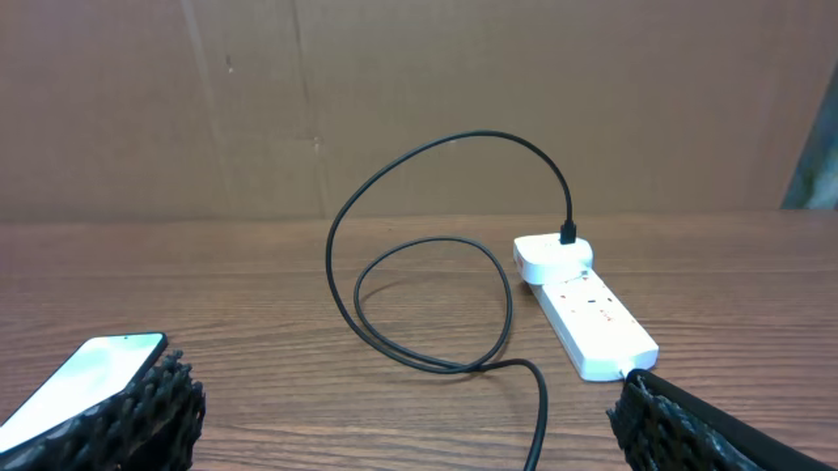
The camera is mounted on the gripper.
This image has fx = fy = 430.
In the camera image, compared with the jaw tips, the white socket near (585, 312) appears higher.
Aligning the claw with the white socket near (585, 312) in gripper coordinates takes 14.7 cm right and 14.5 cm down.
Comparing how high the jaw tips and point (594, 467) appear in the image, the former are higher.
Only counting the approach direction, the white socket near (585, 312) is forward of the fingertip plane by 23.7 cm.
